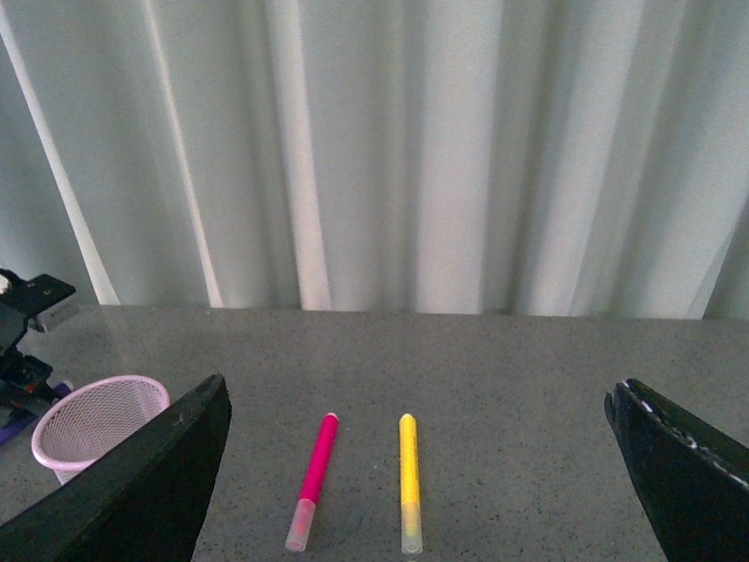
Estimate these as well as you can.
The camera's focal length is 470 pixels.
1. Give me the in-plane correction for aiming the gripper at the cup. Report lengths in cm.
21.7 cm to the left; 19.1 cm down
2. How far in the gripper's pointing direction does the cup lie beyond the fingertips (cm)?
approx. 17.1 cm
